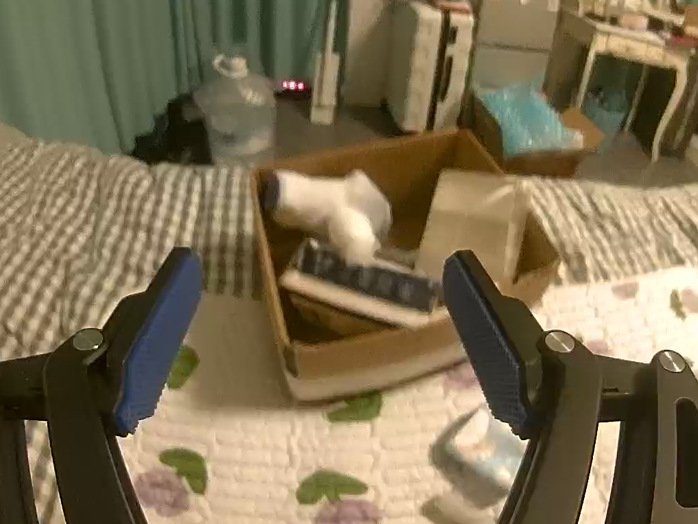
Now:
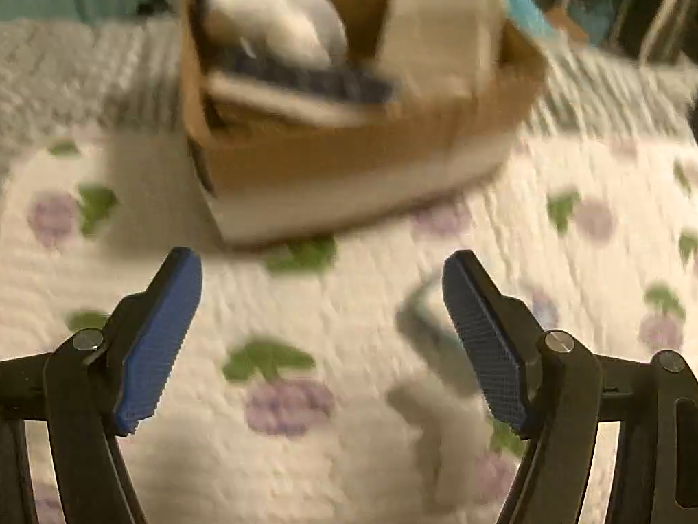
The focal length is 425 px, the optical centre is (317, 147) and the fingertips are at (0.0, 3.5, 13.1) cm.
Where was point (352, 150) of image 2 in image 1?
[403, 346]
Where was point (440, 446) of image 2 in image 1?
out of view
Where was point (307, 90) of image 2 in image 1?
[366, 292]
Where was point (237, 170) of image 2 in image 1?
[315, 365]
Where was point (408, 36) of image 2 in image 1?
[448, 233]
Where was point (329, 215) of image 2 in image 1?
[379, 381]
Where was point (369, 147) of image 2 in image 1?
[417, 343]
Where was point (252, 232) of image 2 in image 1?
[320, 395]
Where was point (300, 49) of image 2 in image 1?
[358, 244]
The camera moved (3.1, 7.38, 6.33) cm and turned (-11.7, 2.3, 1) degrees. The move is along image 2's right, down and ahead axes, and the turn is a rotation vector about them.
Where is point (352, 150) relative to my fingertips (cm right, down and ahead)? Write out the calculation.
Same point in image 1: (403, 346)
Lens distortion: too large to triangulate
Depth ≈ 21.4 cm
Right of the camera = (x − centre x) × depth ÷ focal length = (352 − 317) × 21.4 ÷ 425 = 1.8 cm
Down from the camera = (y − centre y) × depth ÷ focal length = (150 − 147) × 21.4 ÷ 425 = 0.2 cm
Offset = (right, down, depth) − fingertips = (1.8, 0.2, 21.4) − (0.0, 3.5, 13.1) = (1.8, -3.3, 8.3) cm
Between the fingers? no
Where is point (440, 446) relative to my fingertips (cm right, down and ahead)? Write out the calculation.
Same point in image 1: out of view, so can't triangulate
Depth ≈ 18.5 cm
Right of the camera ≈ 6.8 cm
Down from the camera ≈ 16.5 cm
Offset = (right, down, depth) − fingertips = (6.8, 16.5, 18.5) − (0.0, 3.5, 13.1) = (6.8, 13.0, 5.4) cm
Between the fingers? no
